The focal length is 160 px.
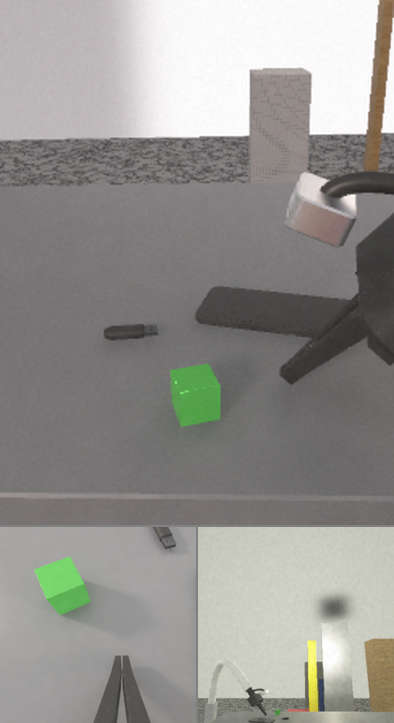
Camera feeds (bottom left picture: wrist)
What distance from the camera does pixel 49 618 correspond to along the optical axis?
145 millimetres

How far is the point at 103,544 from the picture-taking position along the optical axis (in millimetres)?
168

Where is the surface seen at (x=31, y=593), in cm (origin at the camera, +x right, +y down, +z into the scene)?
(-5.8, -2.9, 15.5)

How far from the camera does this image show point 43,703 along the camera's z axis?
12.2cm

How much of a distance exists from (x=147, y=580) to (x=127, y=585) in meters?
0.021

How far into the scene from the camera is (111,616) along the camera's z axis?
0.455 ft

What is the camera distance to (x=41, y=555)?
17.0 centimetres

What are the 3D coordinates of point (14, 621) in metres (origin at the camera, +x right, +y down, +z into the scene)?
(-0.069, -0.003, 0.147)

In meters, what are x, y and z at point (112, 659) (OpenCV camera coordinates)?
(0.012, 0.028, 0.126)

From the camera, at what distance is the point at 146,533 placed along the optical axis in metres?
0.167

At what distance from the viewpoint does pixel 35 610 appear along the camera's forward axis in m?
0.149

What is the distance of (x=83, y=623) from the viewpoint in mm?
139

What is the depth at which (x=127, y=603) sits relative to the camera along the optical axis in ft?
0.463
